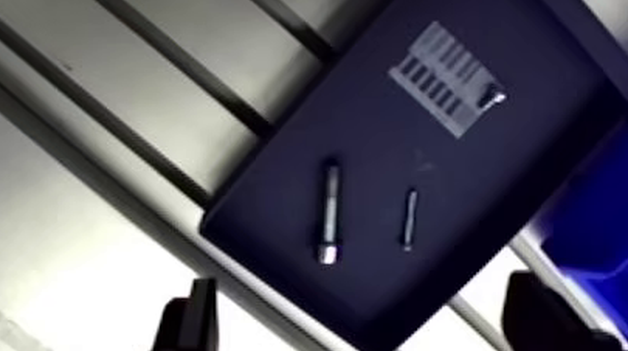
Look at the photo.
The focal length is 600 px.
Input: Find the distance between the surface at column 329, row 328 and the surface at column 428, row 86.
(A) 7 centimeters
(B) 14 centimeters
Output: B
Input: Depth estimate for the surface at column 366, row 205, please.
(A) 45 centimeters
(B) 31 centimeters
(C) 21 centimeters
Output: B
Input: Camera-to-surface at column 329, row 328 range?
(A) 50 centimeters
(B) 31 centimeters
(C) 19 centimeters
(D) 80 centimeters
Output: B
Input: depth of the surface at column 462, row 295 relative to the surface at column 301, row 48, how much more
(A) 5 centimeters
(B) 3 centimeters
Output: A
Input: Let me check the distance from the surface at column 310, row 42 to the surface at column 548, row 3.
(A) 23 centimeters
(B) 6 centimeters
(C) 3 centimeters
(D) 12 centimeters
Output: D
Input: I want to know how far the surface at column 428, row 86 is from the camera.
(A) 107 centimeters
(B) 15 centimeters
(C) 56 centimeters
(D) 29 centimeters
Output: D
